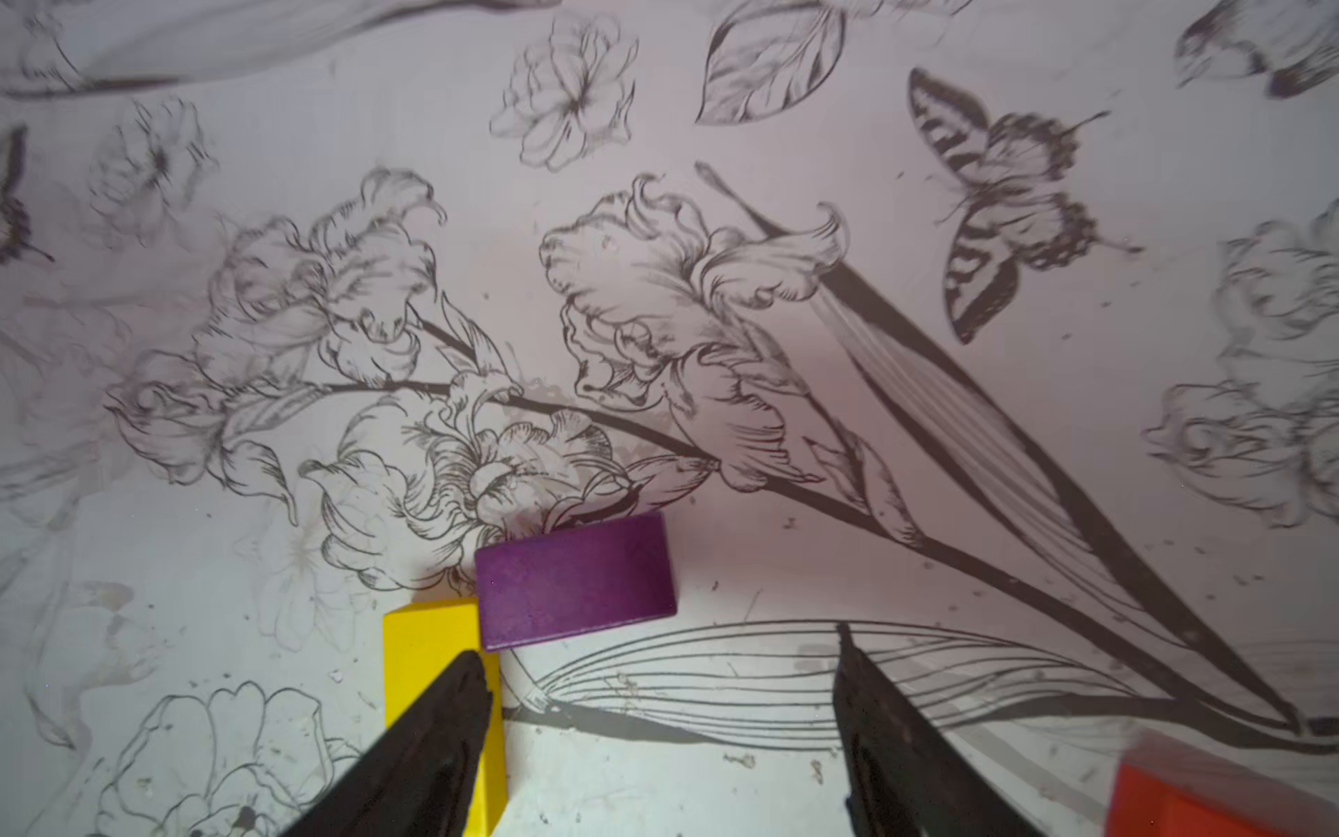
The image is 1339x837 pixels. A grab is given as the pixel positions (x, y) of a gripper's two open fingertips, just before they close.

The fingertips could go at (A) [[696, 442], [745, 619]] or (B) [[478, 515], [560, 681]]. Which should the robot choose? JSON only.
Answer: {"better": "B", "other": "misses"}

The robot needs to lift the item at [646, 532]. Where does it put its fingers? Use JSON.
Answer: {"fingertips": [[515, 499], [554, 678]]}

